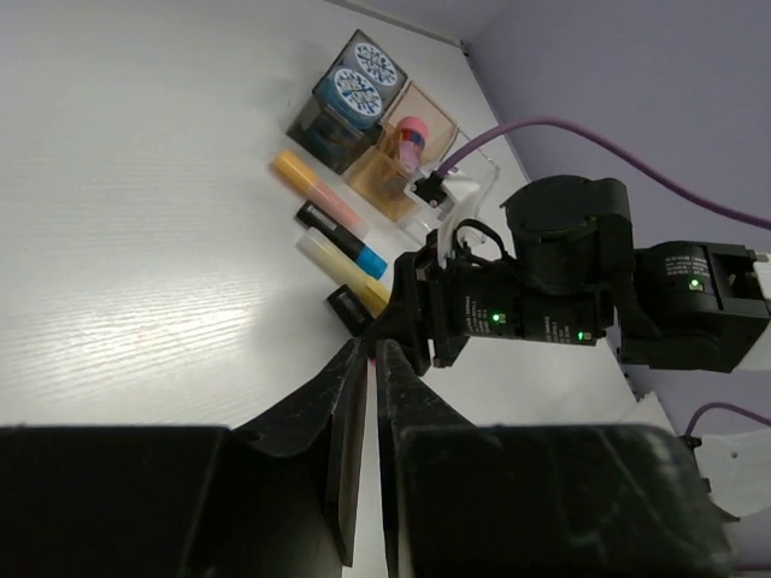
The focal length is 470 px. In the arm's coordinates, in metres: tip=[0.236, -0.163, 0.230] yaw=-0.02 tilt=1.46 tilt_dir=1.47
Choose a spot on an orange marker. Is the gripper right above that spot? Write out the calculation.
Orange marker: pixel (287, 163)
Going straight down, the gripper lands at: (172, 464)
Gap right in the image ≈ 0.038 m
Gap up in the image ≈ 0.281 m
Image right, in the arm's axes = (cos(yaw), sin(yaw)) = (cos(-0.02), sin(-0.02)) = (1.000, -0.020)
Image up, in the arm's axes = (-sin(yaw), cos(yaw)) = (0.020, 1.000)
Move = gap right * image right + gap up * image up = 0.038 * (1.000, -0.020) + 0.281 * (0.020, 1.000) = (0.044, 0.280) m
New position = tip + move = (0.236, -0.163) + (0.044, 0.280) = (0.280, 0.117) m
Distance to move = sqrt(0.044^2 + 0.280^2) = 0.283 m
Lined up (within 0.02 m)? 0.283 >= 0.02, so no
